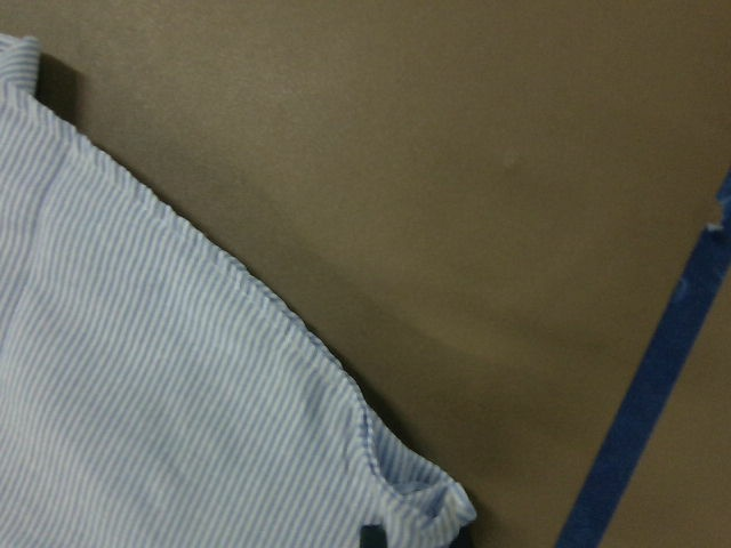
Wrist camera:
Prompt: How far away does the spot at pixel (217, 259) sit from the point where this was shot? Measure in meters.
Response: 0.162 meters

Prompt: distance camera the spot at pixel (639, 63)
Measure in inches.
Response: 5.9 inches

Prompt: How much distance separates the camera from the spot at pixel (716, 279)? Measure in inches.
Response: 5.6 inches

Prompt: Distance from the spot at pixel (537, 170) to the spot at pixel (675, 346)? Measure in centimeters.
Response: 6.1 centimeters

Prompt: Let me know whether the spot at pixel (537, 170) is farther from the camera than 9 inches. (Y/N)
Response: N

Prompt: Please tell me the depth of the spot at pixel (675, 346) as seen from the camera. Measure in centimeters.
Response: 14.2 centimeters

